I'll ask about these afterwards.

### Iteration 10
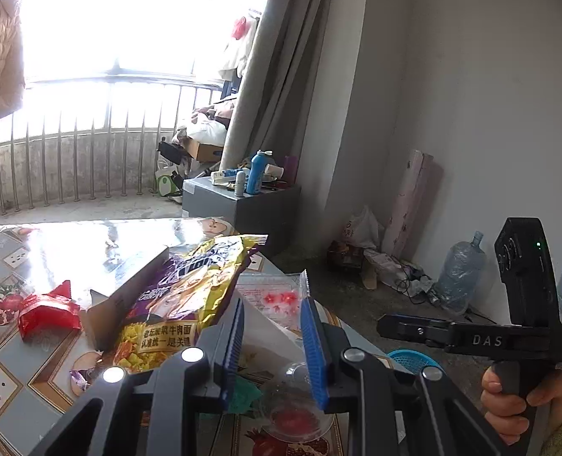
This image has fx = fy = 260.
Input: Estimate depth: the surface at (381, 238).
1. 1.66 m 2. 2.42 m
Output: 1

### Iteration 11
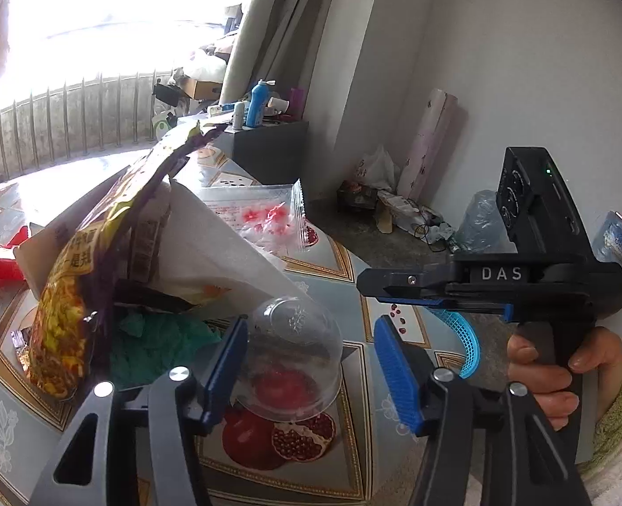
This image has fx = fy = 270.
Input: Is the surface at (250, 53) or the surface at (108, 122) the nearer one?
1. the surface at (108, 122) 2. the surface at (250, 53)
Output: 2
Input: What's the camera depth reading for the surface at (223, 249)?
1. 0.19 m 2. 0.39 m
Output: 1
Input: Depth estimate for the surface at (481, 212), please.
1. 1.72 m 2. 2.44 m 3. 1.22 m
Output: 3

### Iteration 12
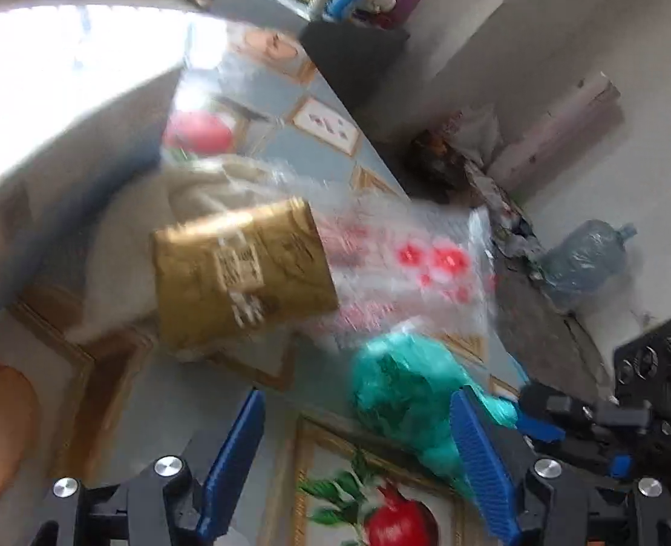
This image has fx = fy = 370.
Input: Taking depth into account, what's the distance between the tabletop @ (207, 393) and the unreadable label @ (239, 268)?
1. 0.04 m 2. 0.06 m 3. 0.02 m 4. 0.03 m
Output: 2
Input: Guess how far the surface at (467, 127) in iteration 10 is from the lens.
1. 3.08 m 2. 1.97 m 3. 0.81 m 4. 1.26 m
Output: 4

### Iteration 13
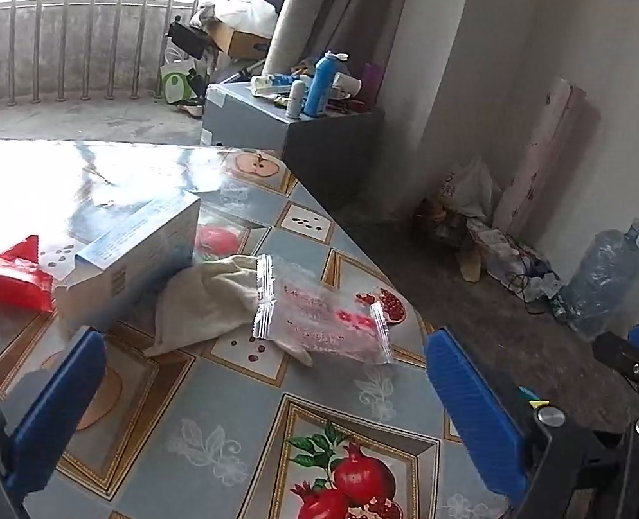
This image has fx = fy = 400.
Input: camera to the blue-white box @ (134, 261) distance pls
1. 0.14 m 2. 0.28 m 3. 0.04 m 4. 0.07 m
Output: 2
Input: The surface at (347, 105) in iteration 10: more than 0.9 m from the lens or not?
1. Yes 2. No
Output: 1
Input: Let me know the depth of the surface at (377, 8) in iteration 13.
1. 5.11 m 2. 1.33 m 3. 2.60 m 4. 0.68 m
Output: 2
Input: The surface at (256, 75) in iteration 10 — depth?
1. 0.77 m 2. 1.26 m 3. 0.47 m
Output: 2
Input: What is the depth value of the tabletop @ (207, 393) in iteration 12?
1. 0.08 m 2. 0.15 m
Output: 2
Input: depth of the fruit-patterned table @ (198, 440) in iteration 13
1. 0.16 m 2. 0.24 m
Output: 2
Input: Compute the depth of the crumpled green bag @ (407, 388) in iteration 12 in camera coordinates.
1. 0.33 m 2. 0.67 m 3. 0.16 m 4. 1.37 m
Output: 3
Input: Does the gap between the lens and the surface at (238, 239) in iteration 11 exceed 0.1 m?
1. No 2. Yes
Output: 2
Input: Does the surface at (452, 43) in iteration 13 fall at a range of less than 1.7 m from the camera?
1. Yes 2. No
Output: 1
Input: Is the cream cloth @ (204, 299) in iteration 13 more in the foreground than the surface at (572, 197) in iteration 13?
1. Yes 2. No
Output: 1
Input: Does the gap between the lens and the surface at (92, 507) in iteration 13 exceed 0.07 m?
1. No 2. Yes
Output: 2
